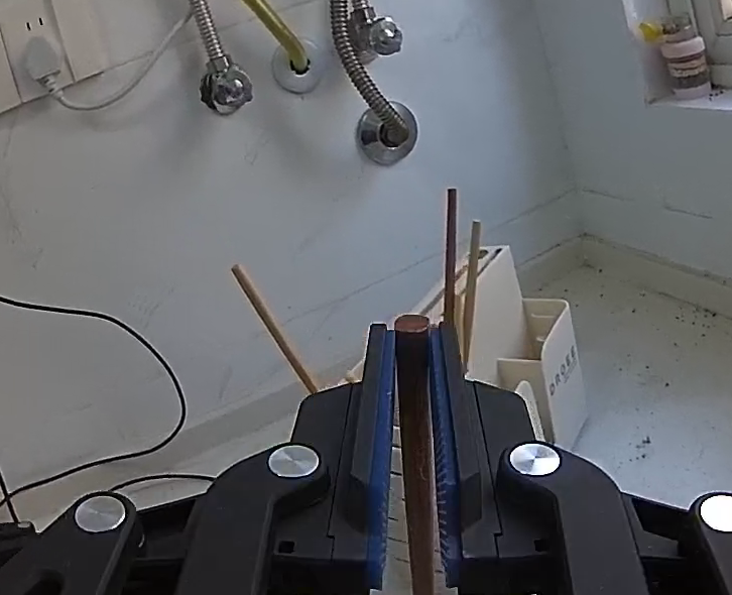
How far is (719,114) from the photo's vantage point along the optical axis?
0.476 meters

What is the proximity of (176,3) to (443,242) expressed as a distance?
0.384m

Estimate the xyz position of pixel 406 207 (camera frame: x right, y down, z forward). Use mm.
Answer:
(44, -98, 666)

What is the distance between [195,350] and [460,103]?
39.0cm

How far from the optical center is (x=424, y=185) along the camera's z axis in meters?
0.665

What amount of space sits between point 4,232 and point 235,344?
265mm

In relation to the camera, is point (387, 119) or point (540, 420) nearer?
point (540, 420)

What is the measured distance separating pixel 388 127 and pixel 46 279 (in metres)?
0.367

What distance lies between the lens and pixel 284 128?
593 mm

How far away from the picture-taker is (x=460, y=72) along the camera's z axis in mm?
638

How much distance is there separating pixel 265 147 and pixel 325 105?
0.242 ft

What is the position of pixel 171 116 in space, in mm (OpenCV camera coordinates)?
(-186, -166, 550)

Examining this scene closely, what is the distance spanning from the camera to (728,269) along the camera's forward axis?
0.549 metres

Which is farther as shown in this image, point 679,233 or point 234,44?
point 679,233

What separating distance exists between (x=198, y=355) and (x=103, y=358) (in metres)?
0.101

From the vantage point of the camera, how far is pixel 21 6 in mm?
459

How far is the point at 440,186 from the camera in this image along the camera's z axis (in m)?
0.672

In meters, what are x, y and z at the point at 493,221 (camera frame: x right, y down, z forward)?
(0.149, -0.088, 0.711)

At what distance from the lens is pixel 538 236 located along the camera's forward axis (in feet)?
2.428

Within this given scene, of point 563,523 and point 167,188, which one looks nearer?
point 563,523

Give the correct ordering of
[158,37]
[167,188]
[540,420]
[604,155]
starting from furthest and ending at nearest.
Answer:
[604,155] → [167,188] → [158,37] → [540,420]

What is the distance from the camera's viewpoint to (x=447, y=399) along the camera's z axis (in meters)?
0.103

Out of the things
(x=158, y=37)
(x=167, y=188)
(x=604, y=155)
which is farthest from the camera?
(x=604, y=155)
